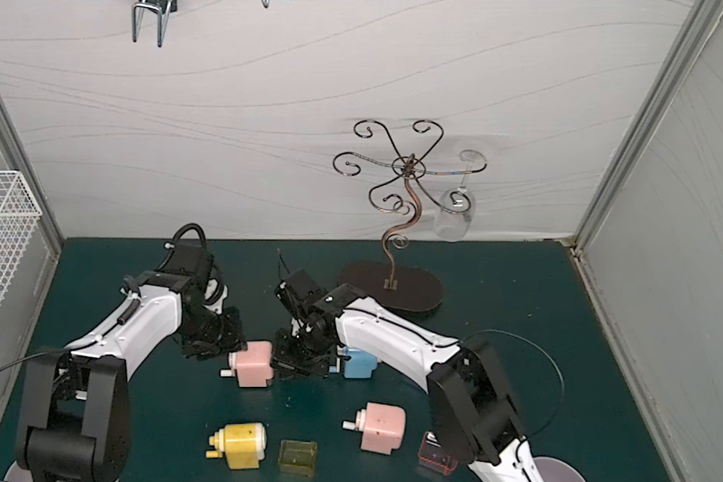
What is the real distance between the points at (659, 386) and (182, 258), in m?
0.902
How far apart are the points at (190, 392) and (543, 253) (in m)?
0.834
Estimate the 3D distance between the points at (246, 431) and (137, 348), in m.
0.305
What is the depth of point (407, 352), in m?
0.676
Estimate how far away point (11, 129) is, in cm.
102.6
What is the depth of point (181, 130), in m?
1.056
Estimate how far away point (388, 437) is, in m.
0.876
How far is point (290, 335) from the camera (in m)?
0.949
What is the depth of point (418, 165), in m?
0.919
